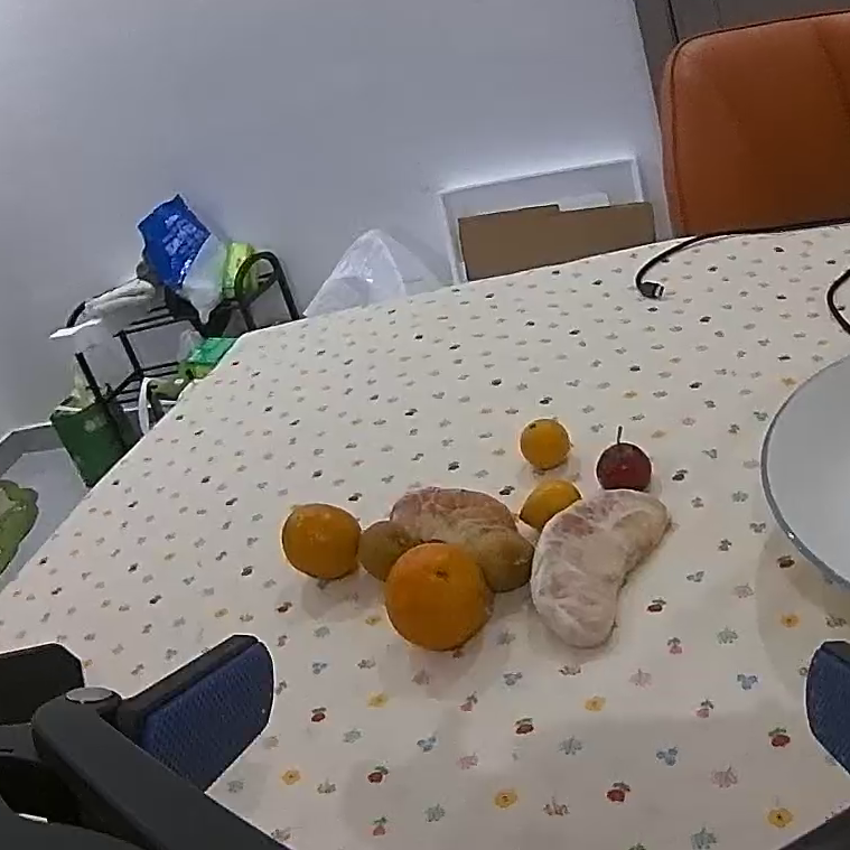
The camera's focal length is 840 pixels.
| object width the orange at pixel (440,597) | 4.2 centimetres. |
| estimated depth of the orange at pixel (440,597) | 32.4 centimetres. |
